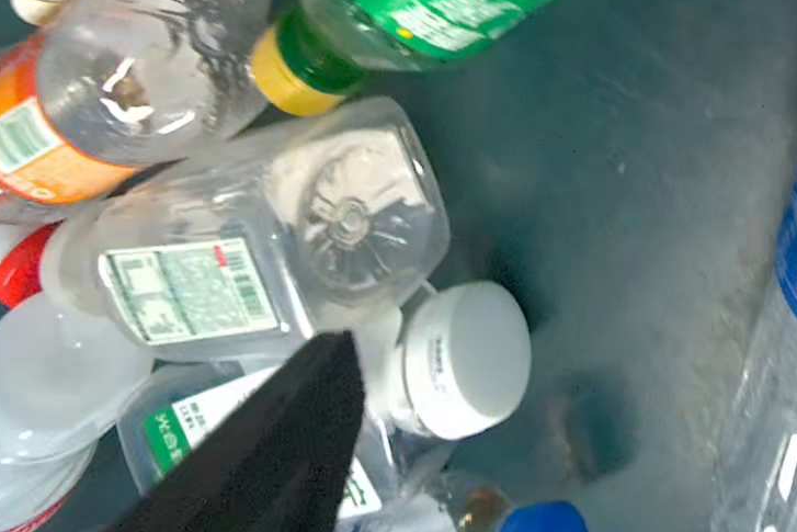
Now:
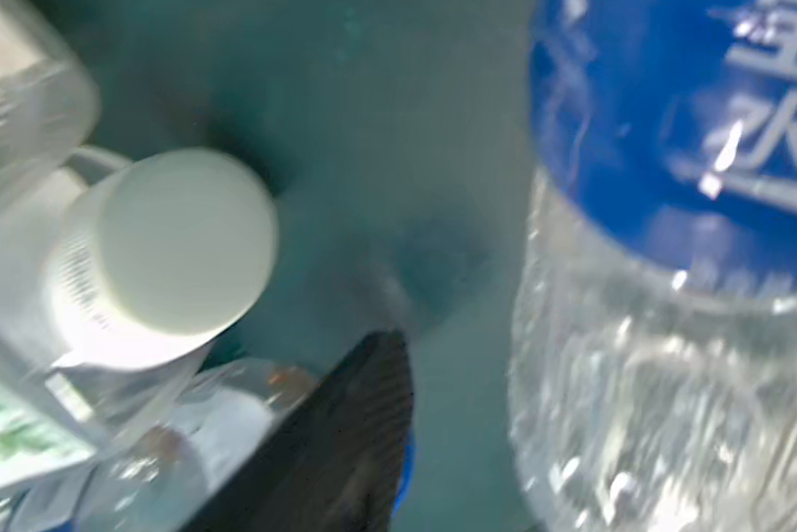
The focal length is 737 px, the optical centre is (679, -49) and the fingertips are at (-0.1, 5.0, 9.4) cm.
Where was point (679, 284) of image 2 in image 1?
out of view
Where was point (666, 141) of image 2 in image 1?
out of view
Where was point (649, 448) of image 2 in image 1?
out of view
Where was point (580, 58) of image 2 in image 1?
out of view
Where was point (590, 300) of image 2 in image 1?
out of view
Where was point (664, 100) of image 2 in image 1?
out of view
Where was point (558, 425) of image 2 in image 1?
[759, 503]
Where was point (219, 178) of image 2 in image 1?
[508, 308]
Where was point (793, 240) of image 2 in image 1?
out of view
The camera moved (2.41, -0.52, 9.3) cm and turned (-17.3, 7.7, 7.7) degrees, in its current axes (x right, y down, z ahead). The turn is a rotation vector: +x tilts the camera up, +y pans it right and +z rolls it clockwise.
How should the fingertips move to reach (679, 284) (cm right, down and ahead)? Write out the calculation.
In image 1: out of view, so can't triangulate
Depth ≈ 8.9 cm
Right of the camera ≈ 0.0 cm
Down from the camera ≈ 3.8 cm
Offset = (right, down, depth) - fingertips = (0.0, 3.8, 8.9) - (-0.1, 5.0, 9.4) = (0.1, -1.2, -0.5) cm
If I closed now, would that point be between the fingertips? maybe
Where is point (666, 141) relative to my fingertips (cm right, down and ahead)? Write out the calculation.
In image 1: out of view, so can't triangulate
Depth ≈ 8.1 cm
Right of the camera ≈ -0.1 cm
Down from the camera ≈ 1.9 cm
Offset = (right, down, depth) - fingertips = (-0.1, 1.9, 8.1) - (-0.1, 5.0, 9.4) = (0.0, -3.1, -1.3) cm
If I closed now, would that point be between the fingertips? no
